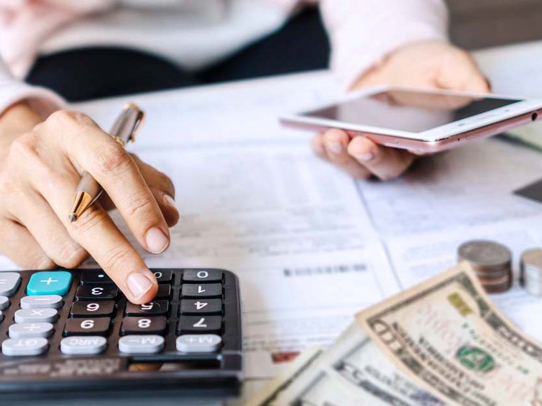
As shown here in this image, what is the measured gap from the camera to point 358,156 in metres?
0.52

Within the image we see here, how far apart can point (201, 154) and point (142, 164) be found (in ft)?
0.65

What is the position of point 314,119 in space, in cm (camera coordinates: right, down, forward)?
(4, -7, 57)

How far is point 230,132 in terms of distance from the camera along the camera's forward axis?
0.70 metres

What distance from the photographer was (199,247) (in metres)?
0.51

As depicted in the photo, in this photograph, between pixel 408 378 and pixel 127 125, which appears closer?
pixel 408 378

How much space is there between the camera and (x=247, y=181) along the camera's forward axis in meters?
0.61

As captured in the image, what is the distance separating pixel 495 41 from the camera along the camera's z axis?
5.89 feet

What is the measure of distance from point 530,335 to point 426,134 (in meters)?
0.14

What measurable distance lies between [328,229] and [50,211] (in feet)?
0.66

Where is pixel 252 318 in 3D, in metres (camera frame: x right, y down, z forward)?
(-0.01, 0.07, 0.42)

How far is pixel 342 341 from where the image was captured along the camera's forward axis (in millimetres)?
384

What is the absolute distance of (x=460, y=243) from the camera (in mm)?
491

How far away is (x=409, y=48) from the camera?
2.28 feet

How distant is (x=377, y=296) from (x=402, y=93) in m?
0.22

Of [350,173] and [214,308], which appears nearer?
[214,308]

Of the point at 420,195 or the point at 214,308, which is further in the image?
the point at 420,195

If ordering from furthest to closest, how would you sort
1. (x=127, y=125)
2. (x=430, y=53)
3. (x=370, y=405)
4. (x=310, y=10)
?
(x=310, y=10) → (x=430, y=53) → (x=127, y=125) → (x=370, y=405)

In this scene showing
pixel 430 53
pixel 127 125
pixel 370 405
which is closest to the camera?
pixel 370 405

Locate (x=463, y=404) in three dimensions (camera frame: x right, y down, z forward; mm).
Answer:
(92, 96, 334)

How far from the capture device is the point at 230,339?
1.15 ft

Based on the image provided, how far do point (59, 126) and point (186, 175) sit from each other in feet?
0.64

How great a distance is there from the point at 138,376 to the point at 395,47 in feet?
1.61
